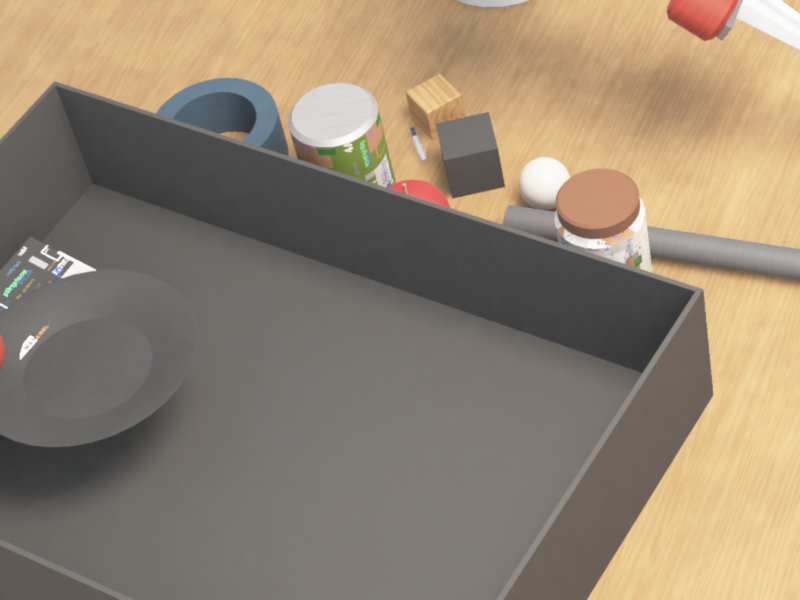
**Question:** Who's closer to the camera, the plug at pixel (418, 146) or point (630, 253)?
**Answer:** Point (630, 253)

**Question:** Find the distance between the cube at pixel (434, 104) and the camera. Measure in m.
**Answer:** 1.86 m

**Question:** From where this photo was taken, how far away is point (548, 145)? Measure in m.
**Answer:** 1.86 m

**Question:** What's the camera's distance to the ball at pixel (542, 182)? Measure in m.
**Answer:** 1.78 m

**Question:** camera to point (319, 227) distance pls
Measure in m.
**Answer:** 1.77 m

